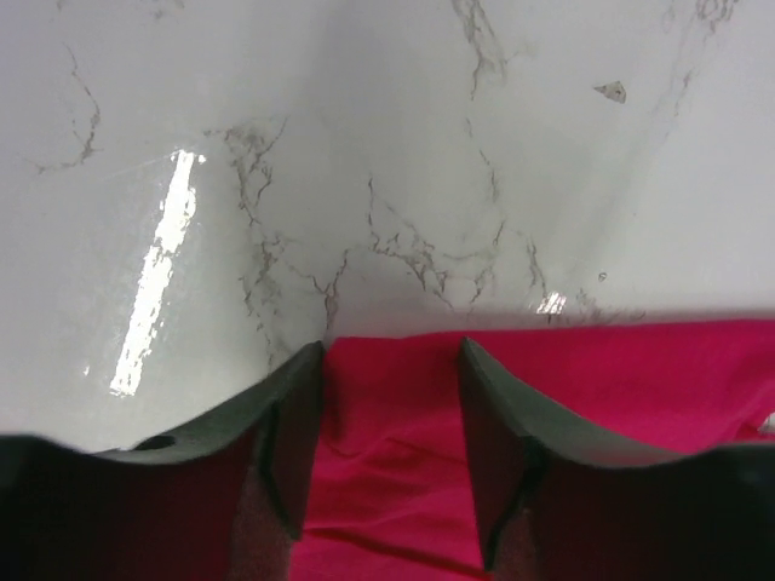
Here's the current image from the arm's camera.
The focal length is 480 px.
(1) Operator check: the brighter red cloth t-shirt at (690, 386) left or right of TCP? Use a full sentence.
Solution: In this image, the brighter red cloth t-shirt at (690, 386) sits on the gripper's right.
